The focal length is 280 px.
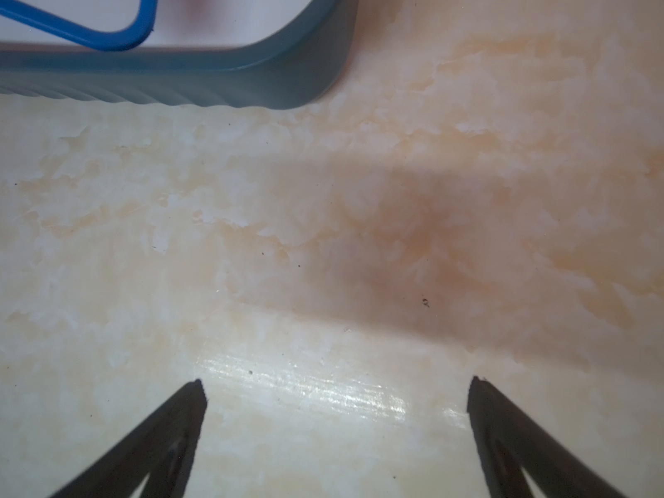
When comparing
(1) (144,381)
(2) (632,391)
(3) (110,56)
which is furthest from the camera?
(1) (144,381)

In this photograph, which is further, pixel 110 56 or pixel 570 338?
pixel 570 338

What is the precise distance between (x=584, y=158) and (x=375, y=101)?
0.380 ft

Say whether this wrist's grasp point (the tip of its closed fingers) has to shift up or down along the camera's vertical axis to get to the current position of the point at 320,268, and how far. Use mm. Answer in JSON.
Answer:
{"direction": "up", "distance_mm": 38}

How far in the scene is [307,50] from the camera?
0.367 feet

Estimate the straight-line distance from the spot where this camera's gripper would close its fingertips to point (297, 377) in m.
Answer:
0.082

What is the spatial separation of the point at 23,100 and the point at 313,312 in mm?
271

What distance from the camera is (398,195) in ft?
0.536

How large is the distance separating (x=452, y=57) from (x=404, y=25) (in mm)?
34

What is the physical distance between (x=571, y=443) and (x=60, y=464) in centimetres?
32.5

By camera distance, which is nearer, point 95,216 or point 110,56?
point 110,56

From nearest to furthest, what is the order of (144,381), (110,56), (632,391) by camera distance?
(110,56)
(632,391)
(144,381)

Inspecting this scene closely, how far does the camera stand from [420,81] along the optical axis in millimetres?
162

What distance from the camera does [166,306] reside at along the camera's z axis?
0.187 meters

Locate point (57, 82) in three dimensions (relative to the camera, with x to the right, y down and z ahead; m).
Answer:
(-0.146, -0.082, 0.145)

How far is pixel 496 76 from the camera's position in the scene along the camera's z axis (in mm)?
155

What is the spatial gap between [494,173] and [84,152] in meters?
0.275

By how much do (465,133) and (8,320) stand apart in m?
0.340

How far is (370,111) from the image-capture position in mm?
167

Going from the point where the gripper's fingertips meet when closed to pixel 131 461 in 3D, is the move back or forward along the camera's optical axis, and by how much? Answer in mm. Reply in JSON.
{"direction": "back", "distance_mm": 28}

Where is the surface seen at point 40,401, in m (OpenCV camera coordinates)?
(-0.211, 0.103, 0.202)

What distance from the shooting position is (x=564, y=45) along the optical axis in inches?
5.90

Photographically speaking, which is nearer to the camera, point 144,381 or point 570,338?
point 570,338

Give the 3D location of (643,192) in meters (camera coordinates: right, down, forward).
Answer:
(0.161, -0.027, 0.143)

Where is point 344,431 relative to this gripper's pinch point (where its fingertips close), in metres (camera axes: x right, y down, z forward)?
(0.007, 0.051, 0.071)

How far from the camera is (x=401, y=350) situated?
0.532 feet

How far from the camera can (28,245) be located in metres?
0.207
